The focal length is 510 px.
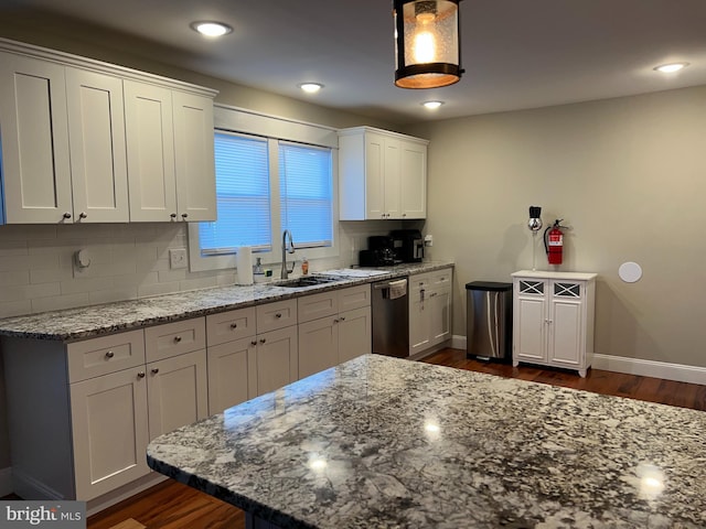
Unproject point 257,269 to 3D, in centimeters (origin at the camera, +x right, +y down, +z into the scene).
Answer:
(-75, 4, 405)

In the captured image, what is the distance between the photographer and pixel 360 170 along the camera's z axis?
4.77 meters

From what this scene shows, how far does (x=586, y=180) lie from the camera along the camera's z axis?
15.5ft

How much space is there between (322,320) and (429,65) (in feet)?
8.99

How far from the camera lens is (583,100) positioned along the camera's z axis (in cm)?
466

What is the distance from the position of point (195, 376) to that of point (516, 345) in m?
3.13

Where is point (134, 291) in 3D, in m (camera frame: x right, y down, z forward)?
(-1.37, 0.17, 3.21)

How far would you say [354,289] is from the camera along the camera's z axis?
4090 mm

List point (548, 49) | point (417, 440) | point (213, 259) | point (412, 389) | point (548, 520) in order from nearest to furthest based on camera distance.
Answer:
point (548, 520)
point (417, 440)
point (412, 389)
point (548, 49)
point (213, 259)

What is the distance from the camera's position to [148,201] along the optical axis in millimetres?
2955

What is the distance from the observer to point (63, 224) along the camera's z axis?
2674mm

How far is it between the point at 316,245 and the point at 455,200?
68.5 inches

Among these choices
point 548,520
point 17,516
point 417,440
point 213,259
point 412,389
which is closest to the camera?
point 548,520

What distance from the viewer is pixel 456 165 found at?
5469 mm

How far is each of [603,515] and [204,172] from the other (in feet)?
9.67

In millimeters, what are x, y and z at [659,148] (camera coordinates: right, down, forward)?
(2616, -994, 4379)

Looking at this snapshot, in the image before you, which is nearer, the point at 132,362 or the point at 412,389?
the point at 412,389

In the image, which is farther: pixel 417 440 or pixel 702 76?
pixel 702 76

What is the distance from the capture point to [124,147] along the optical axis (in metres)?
2.81

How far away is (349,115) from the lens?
16.5ft

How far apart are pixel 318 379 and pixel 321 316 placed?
2085mm

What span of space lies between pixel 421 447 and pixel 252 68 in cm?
301

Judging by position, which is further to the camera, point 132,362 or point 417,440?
point 132,362
